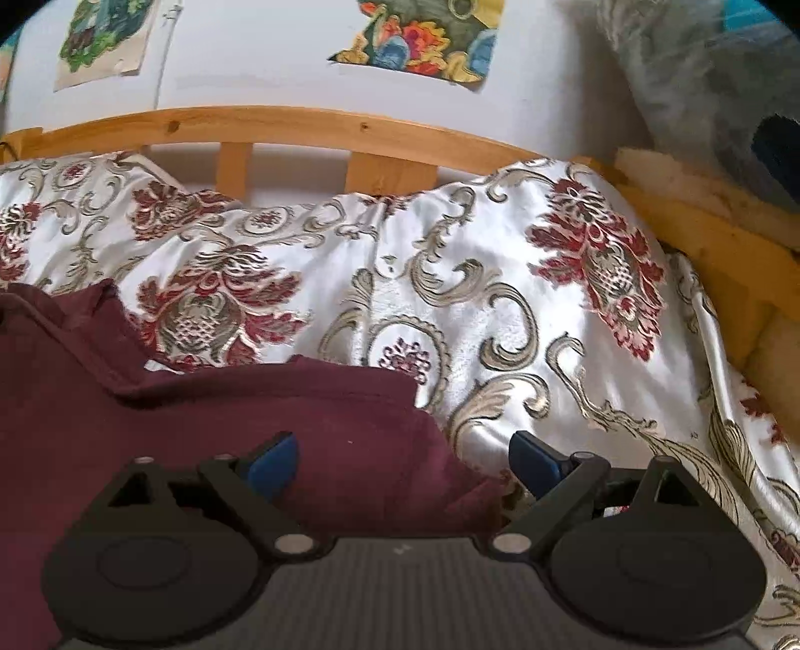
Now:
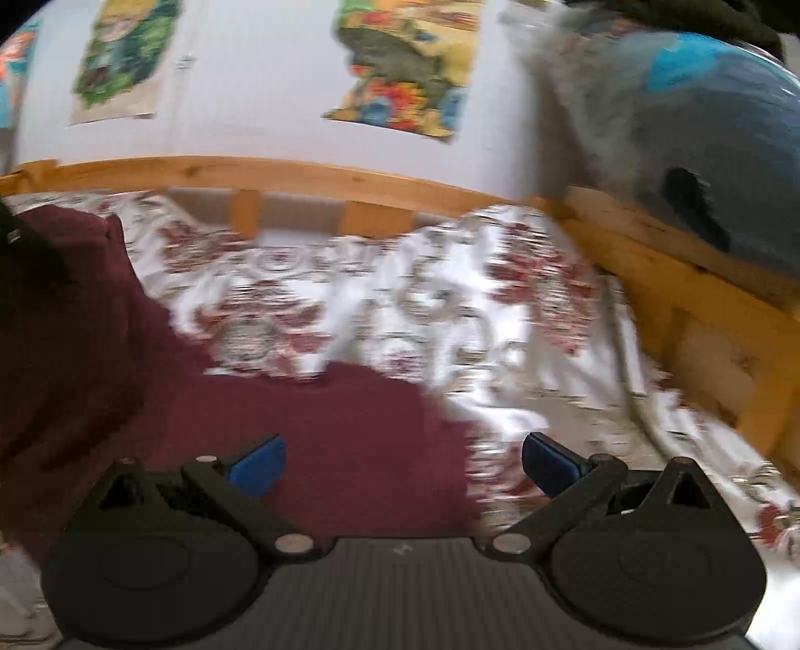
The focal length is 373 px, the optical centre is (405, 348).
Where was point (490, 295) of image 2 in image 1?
[534, 269]
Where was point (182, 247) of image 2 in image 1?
[156, 211]
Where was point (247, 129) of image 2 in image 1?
[240, 78]
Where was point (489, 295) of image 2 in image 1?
[532, 269]
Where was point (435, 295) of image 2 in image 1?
[459, 266]
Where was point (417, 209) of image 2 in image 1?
[441, 164]
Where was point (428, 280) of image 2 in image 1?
[449, 247]
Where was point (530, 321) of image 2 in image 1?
[588, 308]
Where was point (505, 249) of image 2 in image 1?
[553, 209]
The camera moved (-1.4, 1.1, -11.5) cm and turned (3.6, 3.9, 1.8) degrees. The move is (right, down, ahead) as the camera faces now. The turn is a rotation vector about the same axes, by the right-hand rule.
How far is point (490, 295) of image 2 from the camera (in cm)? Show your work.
In image 1: (534, 269)
Lens distortion: too large to triangulate
Depth by eye ≈ 39.2 cm
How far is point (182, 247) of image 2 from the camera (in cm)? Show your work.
In image 1: (156, 211)
Lens distortion: too large to triangulate
Depth by eye ≈ 49.5 cm
